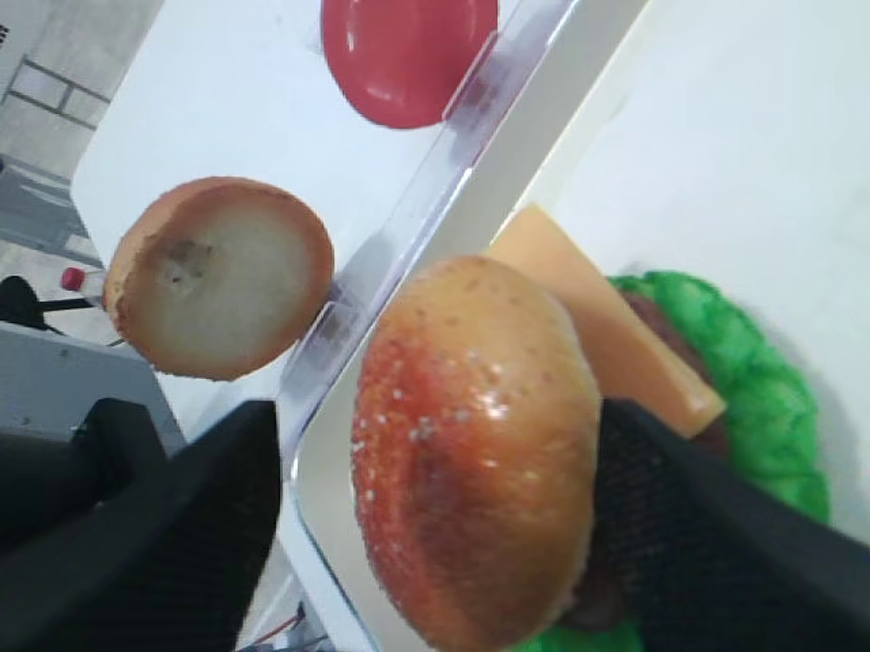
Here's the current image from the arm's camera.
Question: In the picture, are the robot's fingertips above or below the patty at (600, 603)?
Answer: above

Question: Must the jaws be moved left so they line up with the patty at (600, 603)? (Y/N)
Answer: N

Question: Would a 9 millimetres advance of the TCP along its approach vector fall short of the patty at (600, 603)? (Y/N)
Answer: Y

